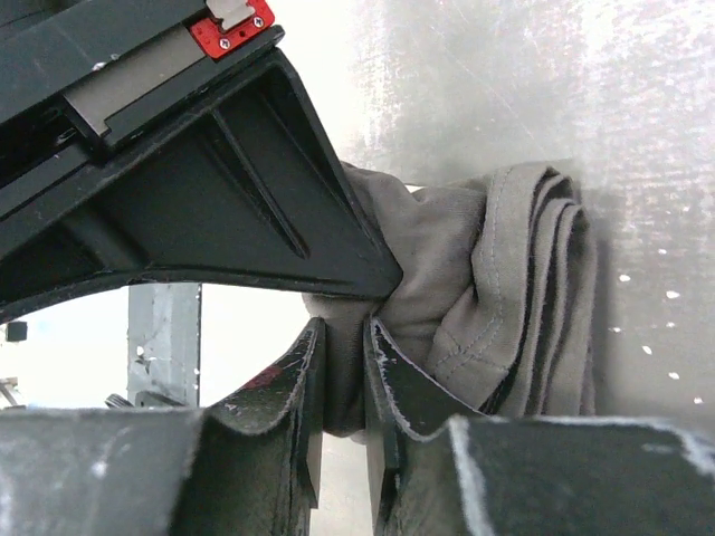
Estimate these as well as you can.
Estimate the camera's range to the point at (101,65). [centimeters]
8.1
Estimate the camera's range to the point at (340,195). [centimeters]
13.2
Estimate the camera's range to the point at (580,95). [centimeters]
13.1
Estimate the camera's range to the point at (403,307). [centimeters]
14.1
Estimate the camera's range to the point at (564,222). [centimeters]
12.5
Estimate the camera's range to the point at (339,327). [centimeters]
13.7
